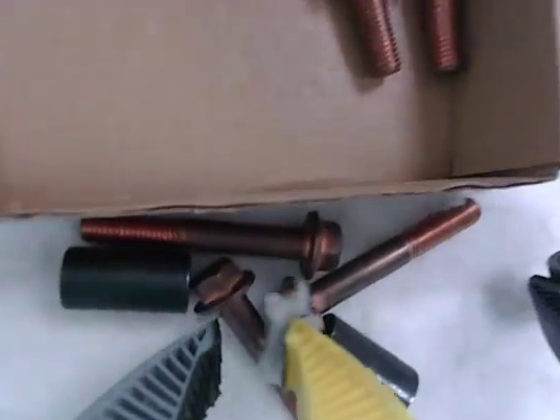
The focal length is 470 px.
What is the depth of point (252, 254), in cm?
15.6
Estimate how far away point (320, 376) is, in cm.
11.0
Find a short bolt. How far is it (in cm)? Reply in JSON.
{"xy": [223, 285], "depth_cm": 15.2}
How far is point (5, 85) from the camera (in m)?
0.148
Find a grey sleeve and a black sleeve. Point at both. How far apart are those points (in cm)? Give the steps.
Grey sleeve: at (372, 357), depth ≈ 15.4 cm
Black sleeve: at (124, 279), depth ≈ 14.2 cm
Gap across the image ≈ 8.2 cm
Depth gap = 15.4 − 14.2 = 1.2 cm
Straight-line distance = √(gap across the image² + depth gap²) = √(8.2² + 1.2²) = 8.3 cm
